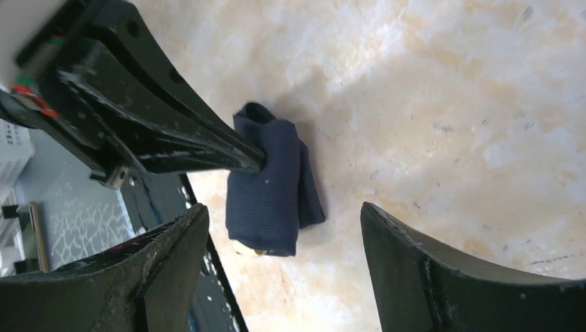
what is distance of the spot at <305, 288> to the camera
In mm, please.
238 mm

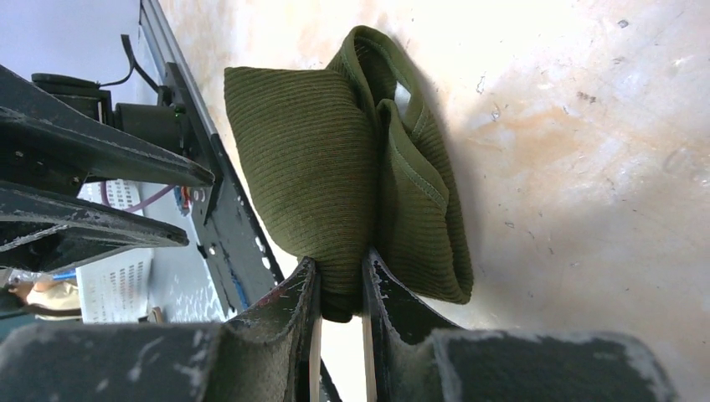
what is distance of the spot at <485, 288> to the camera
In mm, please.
126 mm

